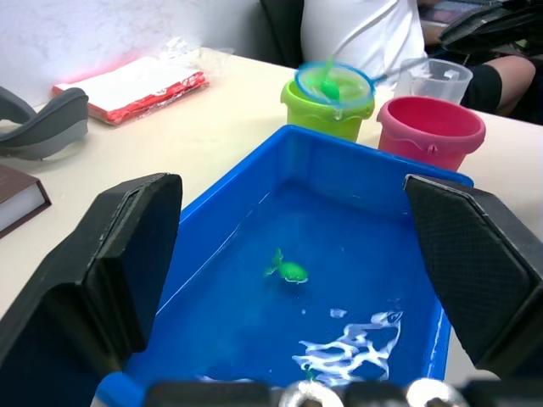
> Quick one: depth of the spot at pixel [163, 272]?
Around 7.9 cm.
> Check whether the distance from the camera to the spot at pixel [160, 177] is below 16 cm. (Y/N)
Y
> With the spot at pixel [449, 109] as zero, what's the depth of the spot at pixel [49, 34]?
The gap is 16.0 cm.
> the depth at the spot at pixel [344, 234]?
Depth: 33.4 cm.
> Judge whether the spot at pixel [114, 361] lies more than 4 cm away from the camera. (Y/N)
Y
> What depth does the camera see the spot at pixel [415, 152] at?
Depth: 33.5 cm.
